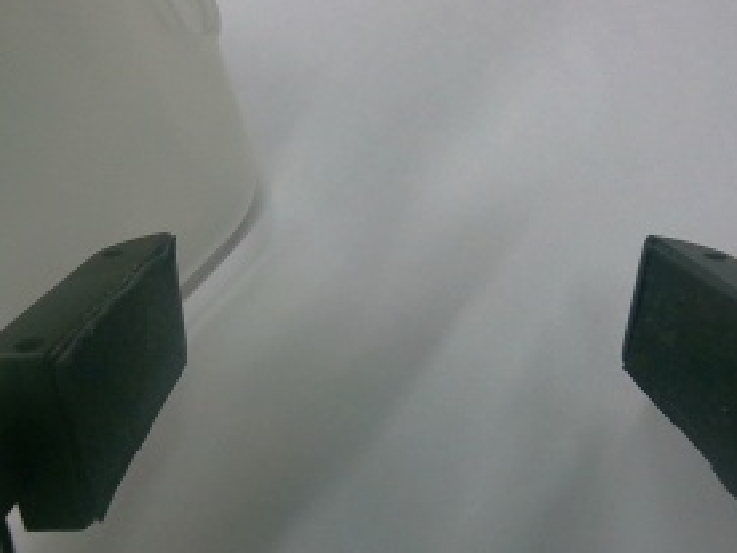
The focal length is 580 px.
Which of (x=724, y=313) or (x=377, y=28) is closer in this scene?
(x=724, y=313)

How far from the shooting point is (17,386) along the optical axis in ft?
0.22

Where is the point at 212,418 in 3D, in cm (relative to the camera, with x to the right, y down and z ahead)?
(-3.3, 3.0, 12.3)

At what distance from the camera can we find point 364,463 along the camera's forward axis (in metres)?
0.11

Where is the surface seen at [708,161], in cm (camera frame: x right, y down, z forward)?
(8.2, -2.8, 13.9)

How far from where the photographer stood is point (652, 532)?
10.0 cm

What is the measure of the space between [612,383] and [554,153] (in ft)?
0.20

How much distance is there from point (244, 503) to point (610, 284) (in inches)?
3.51

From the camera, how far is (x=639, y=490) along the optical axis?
10.4 centimetres

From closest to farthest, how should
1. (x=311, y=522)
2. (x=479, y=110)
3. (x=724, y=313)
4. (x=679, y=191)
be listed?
(x=724, y=313) < (x=311, y=522) < (x=679, y=191) < (x=479, y=110)

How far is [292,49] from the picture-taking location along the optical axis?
0.592ft

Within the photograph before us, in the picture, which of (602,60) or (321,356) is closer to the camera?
(321,356)

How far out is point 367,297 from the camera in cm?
13.3

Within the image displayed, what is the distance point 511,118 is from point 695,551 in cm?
10.7

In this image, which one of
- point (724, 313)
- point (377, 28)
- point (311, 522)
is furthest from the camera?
point (377, 28)

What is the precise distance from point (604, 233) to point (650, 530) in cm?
6.3

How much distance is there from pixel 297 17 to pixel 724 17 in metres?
0.13

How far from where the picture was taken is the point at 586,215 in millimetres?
136

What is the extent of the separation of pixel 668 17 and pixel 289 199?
0.393 feet

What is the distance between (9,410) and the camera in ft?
0.22

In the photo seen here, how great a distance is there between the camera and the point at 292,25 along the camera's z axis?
0.612 feet

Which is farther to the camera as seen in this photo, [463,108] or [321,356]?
[463,108]

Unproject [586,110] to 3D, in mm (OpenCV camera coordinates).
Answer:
(57, -43, 152)
